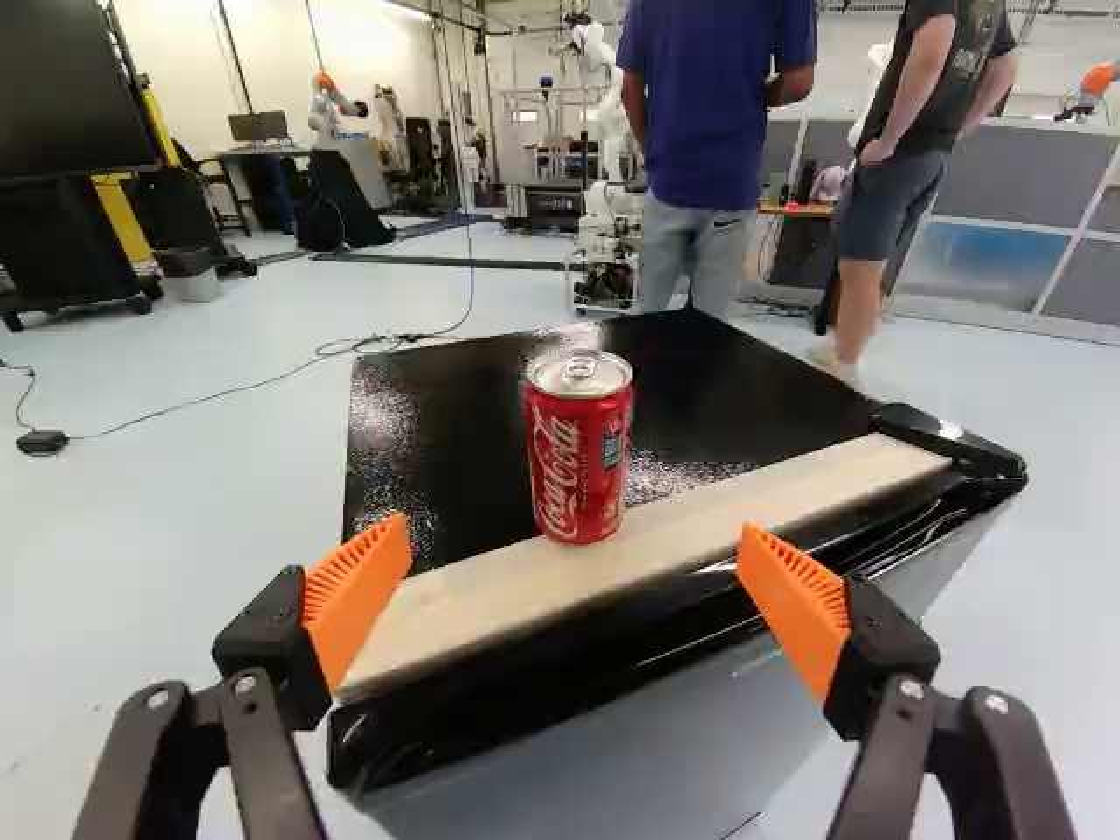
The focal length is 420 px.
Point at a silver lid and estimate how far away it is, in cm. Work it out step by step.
Position in the image: (578, 375)
Endpoints: (527, 374), (630, 374)
Size in pixels = 630 - 527 = 103 px
Actual size ≈ 5.2 cm
Depth = focal length · actual size / size in pixels = 420 · 5.2 / 103 = 21.2 cm
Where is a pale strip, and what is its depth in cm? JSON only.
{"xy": [448, 611], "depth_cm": 21.9}
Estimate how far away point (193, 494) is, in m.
1.434
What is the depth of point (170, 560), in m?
1.199
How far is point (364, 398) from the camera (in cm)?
41.5
